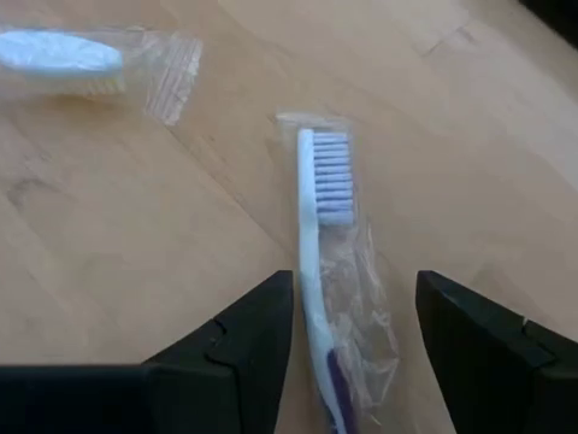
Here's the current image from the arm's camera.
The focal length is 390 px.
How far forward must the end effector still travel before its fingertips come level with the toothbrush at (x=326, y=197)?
Around 1.7 cm.
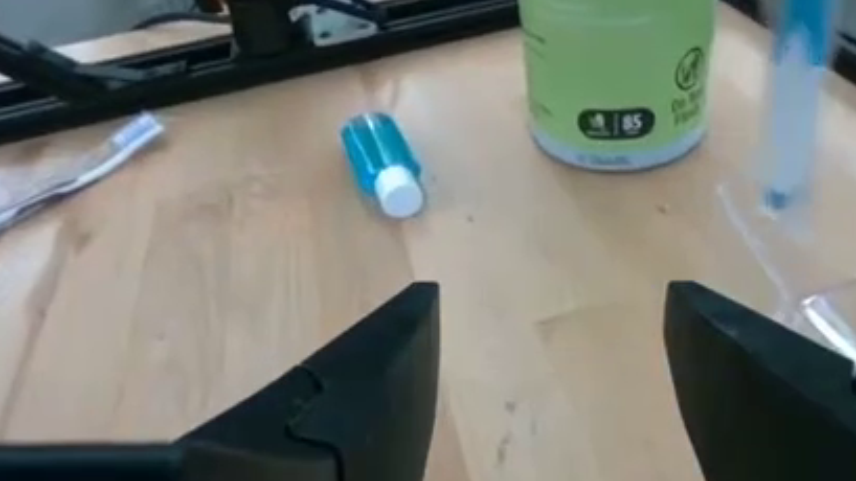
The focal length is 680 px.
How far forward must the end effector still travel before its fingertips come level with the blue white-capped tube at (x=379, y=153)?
Around 28.3 cm.
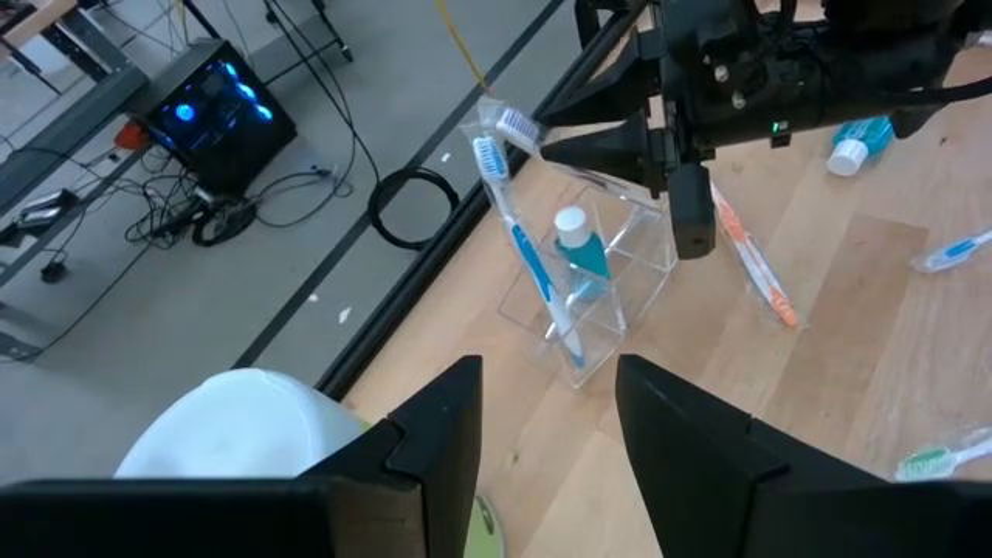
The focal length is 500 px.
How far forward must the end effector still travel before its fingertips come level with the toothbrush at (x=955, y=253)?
Around 23.0 cm.
